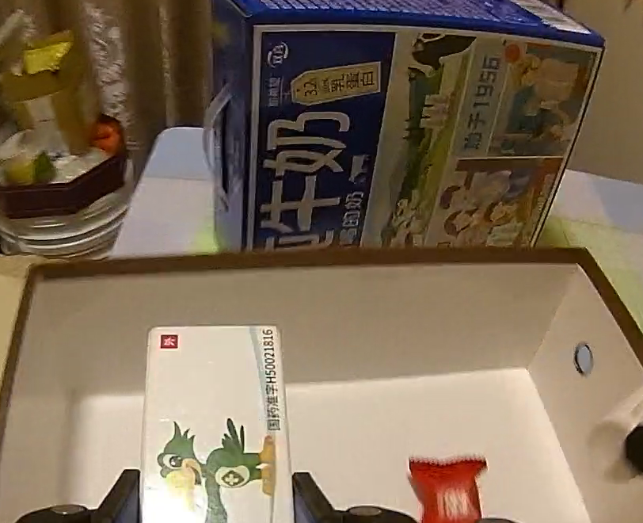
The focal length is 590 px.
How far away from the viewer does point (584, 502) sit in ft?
1.131

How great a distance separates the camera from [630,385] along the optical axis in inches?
12.25

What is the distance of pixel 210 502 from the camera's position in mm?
131

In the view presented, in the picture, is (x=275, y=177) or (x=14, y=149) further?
(x=14, y=149)

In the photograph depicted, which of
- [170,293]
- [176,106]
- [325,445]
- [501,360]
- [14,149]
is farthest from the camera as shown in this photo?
[176,106]

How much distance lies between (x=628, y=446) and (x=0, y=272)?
36.24 inches

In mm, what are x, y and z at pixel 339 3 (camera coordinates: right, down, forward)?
(16, -157, 335)

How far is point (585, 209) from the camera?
2.068 feet

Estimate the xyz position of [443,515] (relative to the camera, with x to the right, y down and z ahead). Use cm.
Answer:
(7.4, 14.0, 30.9)

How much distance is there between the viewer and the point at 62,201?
98.4 cm

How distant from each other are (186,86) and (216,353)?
147.3 cm

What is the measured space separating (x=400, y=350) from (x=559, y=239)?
0.928ft

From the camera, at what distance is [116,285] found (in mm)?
306

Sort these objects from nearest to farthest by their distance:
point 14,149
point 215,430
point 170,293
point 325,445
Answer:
point 215,430 → point 170,293 → point 325,445 → point 14,149

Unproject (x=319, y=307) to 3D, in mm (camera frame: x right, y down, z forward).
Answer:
(-1, 27, 347)

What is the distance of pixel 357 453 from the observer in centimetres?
35.7

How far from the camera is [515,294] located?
371 millimetres

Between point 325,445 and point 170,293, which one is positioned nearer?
point 170,293

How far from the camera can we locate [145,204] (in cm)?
53.7

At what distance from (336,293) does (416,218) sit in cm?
13.6

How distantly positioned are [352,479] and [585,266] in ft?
0.660

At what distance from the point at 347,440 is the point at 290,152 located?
187mm

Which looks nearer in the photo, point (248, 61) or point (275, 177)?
point (248, 61)
